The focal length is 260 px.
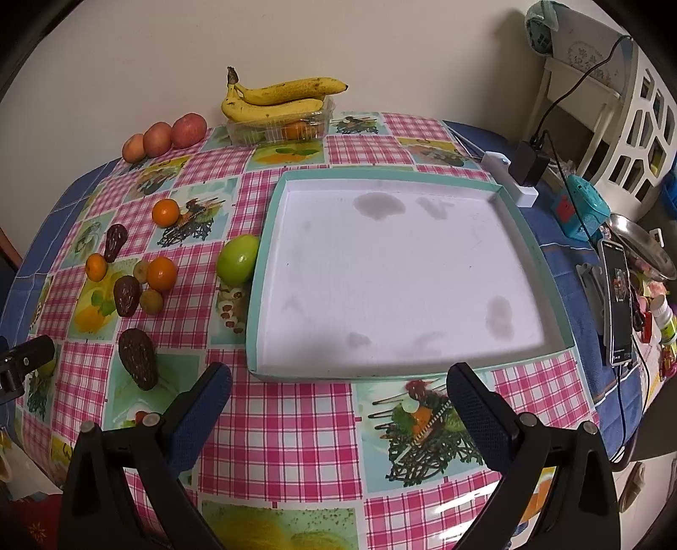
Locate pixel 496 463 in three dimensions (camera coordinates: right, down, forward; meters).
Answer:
(0.049, 0.054, 0.056)

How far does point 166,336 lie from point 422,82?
0.629m

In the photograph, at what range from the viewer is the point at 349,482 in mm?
146

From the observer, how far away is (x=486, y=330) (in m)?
0.209

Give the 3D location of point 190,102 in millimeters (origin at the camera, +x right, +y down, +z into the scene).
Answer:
(-327, -419, 393)

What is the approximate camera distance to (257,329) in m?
0.191

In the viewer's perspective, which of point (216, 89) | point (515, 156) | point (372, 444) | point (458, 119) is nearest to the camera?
point (372, 444)

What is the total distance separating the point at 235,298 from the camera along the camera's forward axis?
0.229 meters

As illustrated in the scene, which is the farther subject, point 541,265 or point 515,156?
point 515,156

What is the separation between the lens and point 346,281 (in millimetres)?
235

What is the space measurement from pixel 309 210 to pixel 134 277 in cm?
21.3

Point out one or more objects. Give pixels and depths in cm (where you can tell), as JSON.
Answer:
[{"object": "white chair", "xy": [626, 127]}, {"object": "phone", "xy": [618, 305]}, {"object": "white tray", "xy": [402, 288], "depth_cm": 23.1}]

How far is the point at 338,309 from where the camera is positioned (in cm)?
22.0

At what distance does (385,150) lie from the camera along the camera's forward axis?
0.354 meters

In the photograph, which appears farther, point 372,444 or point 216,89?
point 216,89

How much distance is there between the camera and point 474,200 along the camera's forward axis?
0.302 meters

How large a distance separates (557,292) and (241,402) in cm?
31.5

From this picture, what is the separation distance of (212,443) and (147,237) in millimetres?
274
